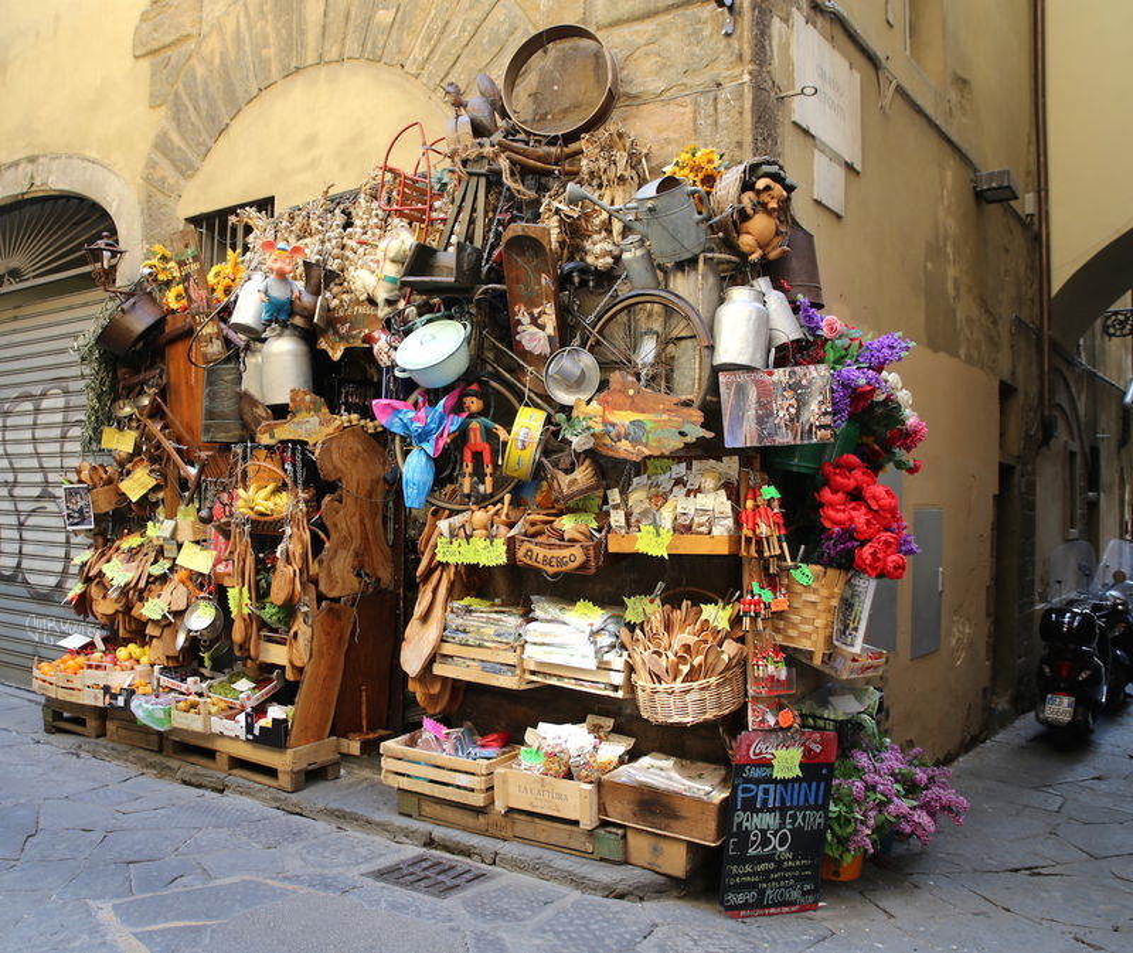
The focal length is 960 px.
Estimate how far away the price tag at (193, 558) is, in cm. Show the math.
Endpoints: (179, 551), (213, 564)
True span ≈ 23.8 cm
Apparent span = √((213 - 179)² + (564 - 551)²) = 36 px
Distance from the camera = focal length · true span / apparent span = 960 · 23.8 / 36 = 634.7 cm
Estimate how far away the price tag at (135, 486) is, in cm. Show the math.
Endpoints: (120, 491), (149, 469)
True span ≈ 26.5 cm
Apparent span = √((149 - 120)² + (491 - 469)²) = 36 px
Distance from the camera = focal length · true span / apparent span = 960 · 26.5 / 36 = 706.7 cm
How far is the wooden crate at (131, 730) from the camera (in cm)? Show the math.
Endpoints: (105, 722), (162, 736)
True span ≈ 38.5 cm
Apparent span = √((162 - 105)² + (736 - 722)²) = 59 px
Distance from the camera = focal length · true span / apparent span = 960 · 38.5 / 59 = 626.4 cm
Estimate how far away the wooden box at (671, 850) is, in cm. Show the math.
Endpoints: (624, 836), (706, 857)
True span ≈ 37.0 cm
Apparent span = √((706 - 624)² + (857 - 836)²) = 85 px
Distance from the camera = focal length · true span / apparent span = 960 · 37.0 / 85 = 417.9 cm
